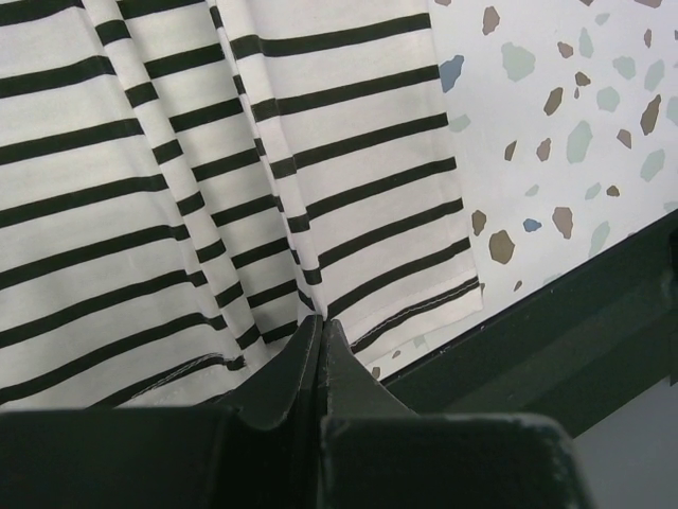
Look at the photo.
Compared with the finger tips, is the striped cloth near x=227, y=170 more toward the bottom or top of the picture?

Top

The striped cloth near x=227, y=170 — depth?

About 0.157m

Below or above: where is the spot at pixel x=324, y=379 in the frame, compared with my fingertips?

Below

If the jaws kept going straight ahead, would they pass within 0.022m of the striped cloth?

No

